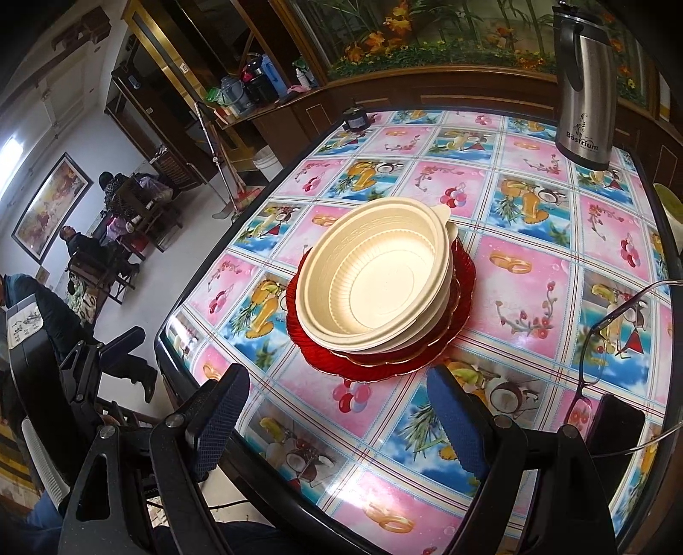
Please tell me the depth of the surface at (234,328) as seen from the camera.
Around 38.6cm.

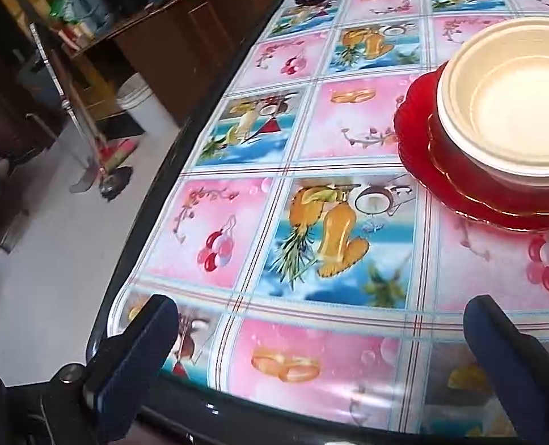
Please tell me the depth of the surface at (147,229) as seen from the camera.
Around 41.2cm.

